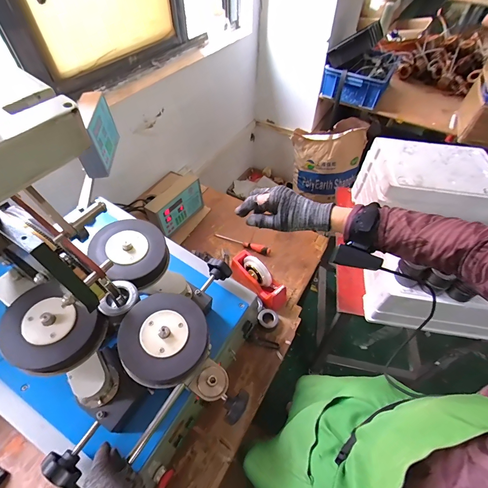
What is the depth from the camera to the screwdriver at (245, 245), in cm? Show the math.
Edge pixels: (216, 233), (269, 254)
Real size across the view: about 21.4 cm
Apparent size = sqrt((269 - 216)^2 + (254 - 233)^2) = 57 px
Focal length: about 290 px
Distance from the camera = focal length * real size / apparent size = 290 * 21.4 / 57 = 108.9 cm
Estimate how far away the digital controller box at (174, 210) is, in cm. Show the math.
Edge pixels: (152, 223), (199, 180)
Real size across the view: about 24.1 cm
Apparent size = sqrt((199 - 152)^2 + (223 - 180)^2) = 64 px
Distance from the camera = focal length * real size / apparent size = 290 * 24.1 / 64 = 109.2 cm
